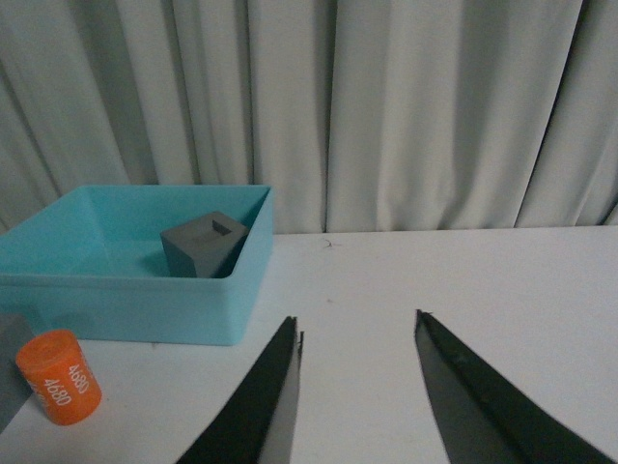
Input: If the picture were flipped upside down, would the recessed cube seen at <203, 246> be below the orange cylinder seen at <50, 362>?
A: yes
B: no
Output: A
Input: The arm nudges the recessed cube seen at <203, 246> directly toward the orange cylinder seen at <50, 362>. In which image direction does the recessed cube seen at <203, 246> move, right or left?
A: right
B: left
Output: B
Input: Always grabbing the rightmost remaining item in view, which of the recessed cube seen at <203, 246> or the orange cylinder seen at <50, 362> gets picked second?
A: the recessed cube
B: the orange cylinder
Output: B
